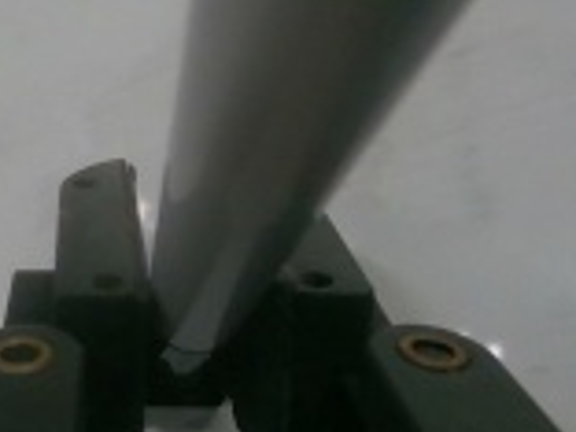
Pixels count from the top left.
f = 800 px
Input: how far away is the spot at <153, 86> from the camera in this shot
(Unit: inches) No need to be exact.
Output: 5in
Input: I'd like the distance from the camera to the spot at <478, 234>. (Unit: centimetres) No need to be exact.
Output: 12cm
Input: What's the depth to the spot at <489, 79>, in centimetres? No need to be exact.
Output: 12cm
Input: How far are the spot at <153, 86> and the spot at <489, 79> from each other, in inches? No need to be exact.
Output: 2in
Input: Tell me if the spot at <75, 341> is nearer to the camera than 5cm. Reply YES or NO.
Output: NO
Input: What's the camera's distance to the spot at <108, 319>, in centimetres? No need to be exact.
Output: 8cm
